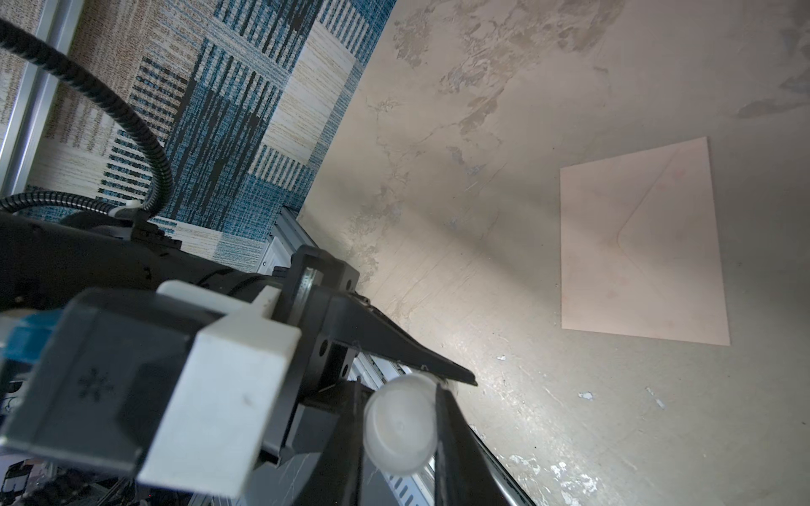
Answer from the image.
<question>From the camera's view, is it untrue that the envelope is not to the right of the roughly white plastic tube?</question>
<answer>yes</answer>
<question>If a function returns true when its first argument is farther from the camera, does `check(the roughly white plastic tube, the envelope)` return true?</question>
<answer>no</answer>
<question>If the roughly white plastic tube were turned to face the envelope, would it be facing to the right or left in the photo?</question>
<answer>right</answer>
